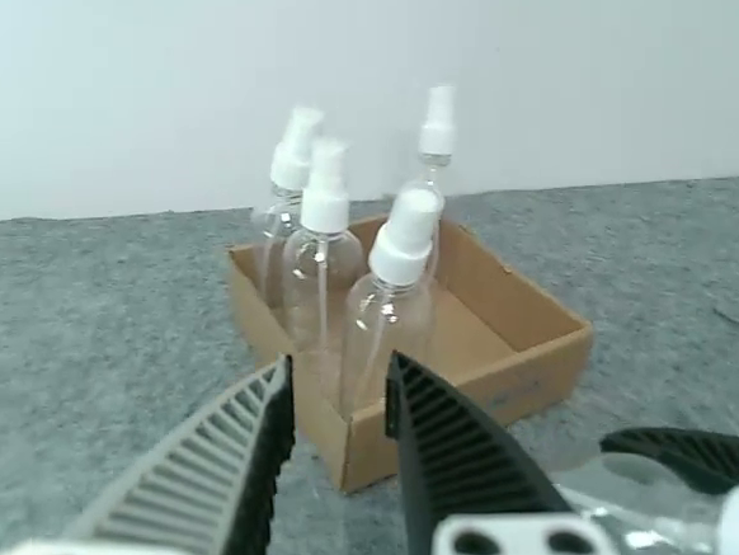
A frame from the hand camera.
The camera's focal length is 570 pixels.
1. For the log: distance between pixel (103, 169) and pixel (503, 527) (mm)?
~473 mm
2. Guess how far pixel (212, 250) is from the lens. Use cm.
~45.3 cm
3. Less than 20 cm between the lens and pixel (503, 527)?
yes
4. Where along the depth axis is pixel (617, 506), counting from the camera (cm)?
~13.1 cm
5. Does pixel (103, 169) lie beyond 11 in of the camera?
yes
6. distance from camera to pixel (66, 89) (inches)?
~16.6 in
